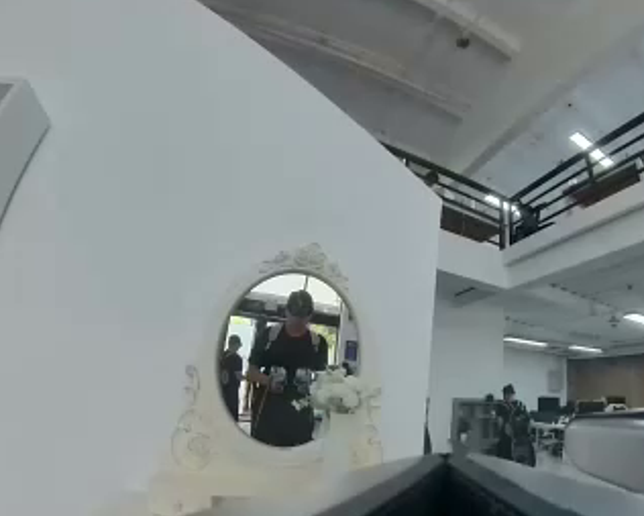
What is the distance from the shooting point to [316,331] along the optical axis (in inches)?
39.35

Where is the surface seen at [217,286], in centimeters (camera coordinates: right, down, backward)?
(-31.8, 8.0, -97.7)

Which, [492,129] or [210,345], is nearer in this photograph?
[210,345]

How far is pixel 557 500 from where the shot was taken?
48mm

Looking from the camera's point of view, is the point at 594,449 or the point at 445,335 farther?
the point at 445,335

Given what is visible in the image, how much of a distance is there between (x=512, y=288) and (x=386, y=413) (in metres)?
2.620

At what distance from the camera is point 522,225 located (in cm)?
309.0

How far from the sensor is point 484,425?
3236 millimetres

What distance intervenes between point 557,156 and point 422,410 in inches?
215.51

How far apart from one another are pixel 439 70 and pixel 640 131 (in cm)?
303.1

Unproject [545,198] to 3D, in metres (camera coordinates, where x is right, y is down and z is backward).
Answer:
(2.541, -0.815, -3.009)

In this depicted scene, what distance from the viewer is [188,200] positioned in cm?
105.4

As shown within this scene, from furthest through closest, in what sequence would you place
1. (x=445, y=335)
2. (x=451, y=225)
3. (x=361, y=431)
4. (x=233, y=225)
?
(x=445, y=335) → (x=451, y=225) → (x=233, y=225) → (x=361, y=431)

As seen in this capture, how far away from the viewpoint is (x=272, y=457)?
0.832 metres

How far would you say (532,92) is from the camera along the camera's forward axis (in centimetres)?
327.1

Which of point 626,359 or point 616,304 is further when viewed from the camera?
point 626,359

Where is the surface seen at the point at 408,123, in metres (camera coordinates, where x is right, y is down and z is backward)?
(1.365, -2.387, -5.163)

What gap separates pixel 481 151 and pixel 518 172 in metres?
1.229

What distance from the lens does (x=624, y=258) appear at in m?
1.619

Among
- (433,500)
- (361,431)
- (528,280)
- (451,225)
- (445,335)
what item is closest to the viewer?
(433,500)

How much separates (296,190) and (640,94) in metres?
5.234

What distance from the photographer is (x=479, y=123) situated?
14.417ft

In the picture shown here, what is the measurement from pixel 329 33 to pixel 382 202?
4.430m
